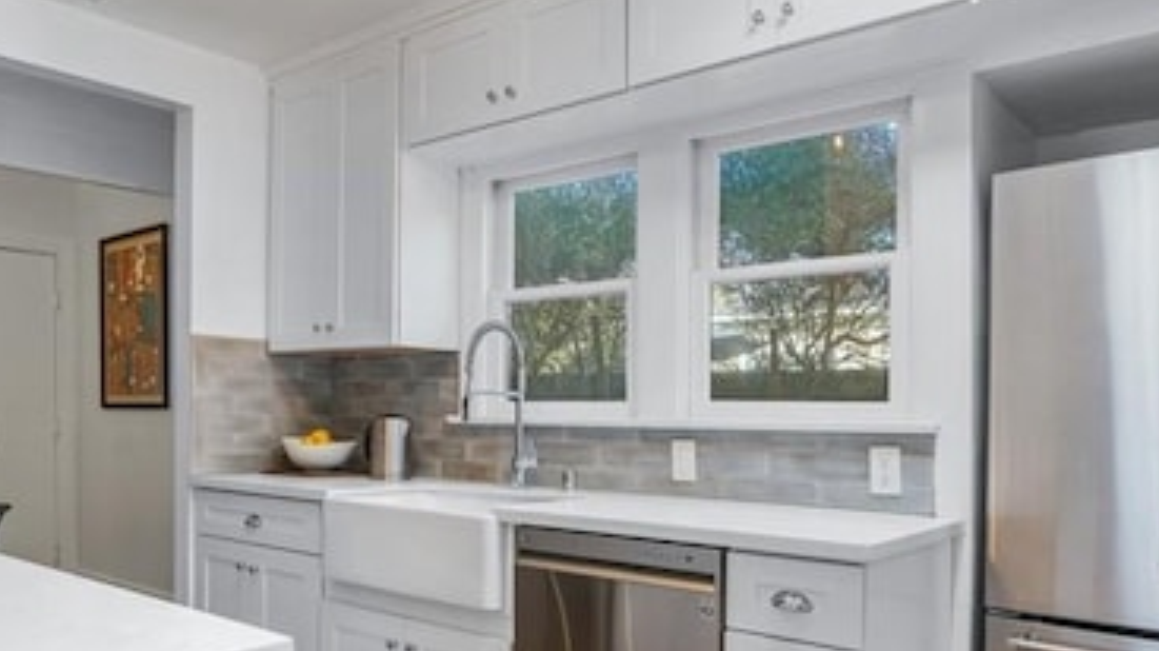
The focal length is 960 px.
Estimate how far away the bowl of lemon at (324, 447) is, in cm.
375.2
